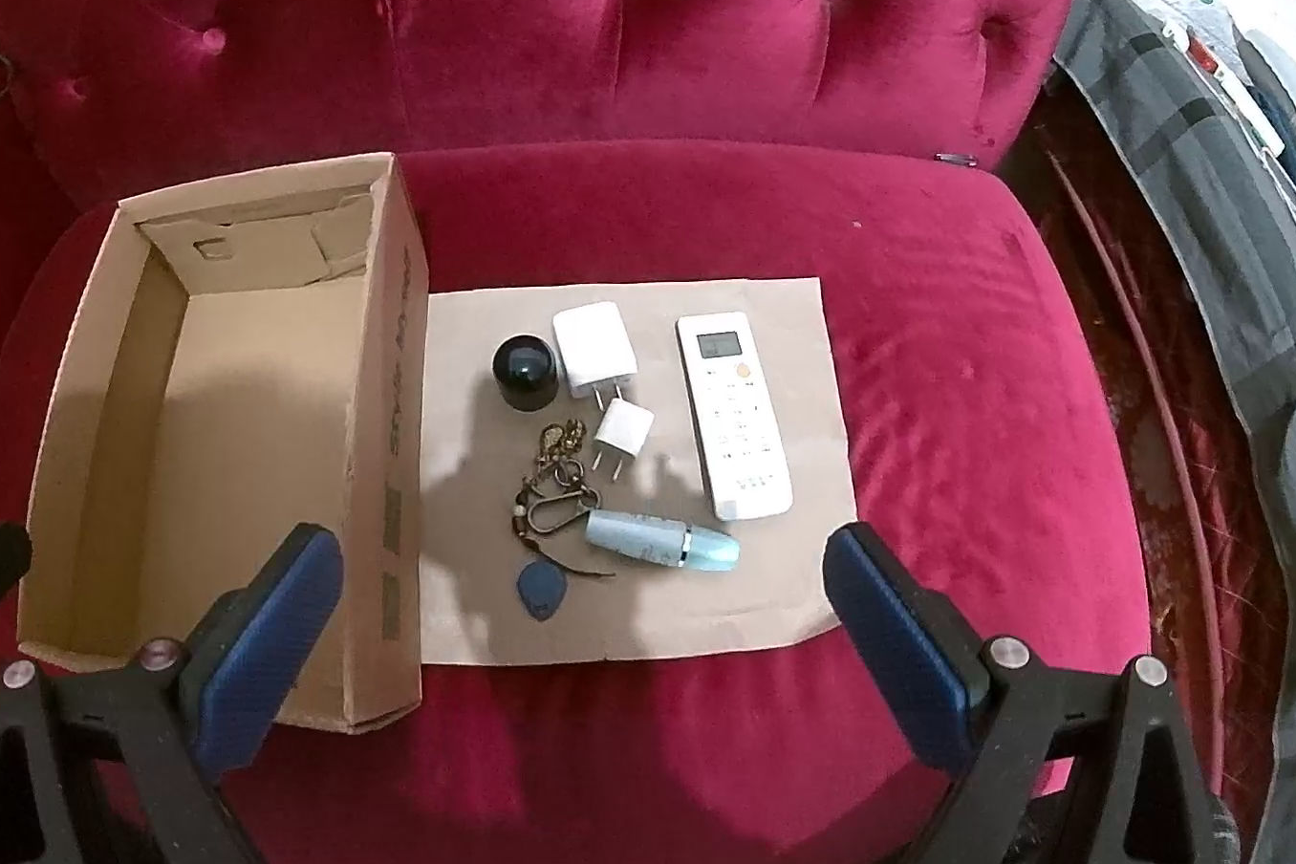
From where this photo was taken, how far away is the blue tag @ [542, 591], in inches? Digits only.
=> 12.2
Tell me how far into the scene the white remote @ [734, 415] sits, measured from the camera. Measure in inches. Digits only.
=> 13.8
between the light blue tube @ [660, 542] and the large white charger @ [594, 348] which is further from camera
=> large white charger
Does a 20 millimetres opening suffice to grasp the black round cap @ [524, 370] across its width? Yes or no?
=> no
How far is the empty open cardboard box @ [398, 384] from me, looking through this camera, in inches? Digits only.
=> 12.1
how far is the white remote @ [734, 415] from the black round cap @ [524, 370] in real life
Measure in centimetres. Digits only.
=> 12.9
